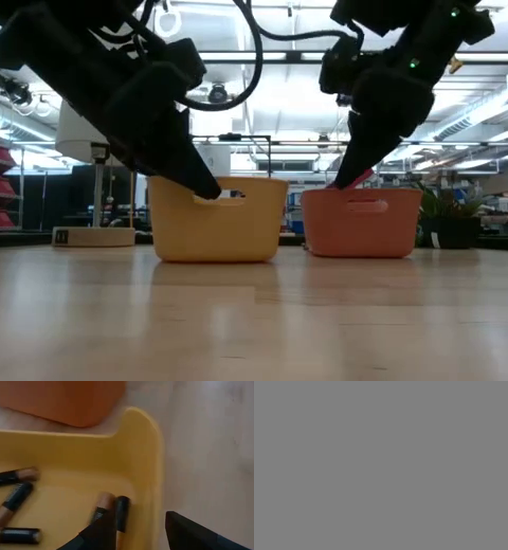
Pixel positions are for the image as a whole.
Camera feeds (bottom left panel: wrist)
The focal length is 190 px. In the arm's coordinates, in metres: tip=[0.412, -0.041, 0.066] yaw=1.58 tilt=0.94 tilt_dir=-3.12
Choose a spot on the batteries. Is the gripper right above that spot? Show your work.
Batteries: at (11, 498)
Where the gripper would land: (137, 545)
Error right in the image ≈ -0.115 m
Error up in the image ≈ 0.043 m
Image right, in the arm's axes = (cos(yaw), sin(yaw)) = (cos(1.58), sin(1.58)) = (-0.009, 1.000)
Image up, in the arm's axes = (-sin(yaw), cos(yaw)) = (-1.000, -0.009)
Move = error right * image right + error up * image up = -0.115 * (-0.009, 1.000) + 0.043 * (-1.000, -0.009) = (-0.042, -0.115) m
Target = tip + move = (0.412, -0.041) + (-0.042, -0.115) = (0.370, -0.156) m
Distance to move = sqrt((-0.042)^2 + (-0.115)^2) = 0.122 m
Lined up (within 0.02 m)? 0.122 >= 0.02, so no
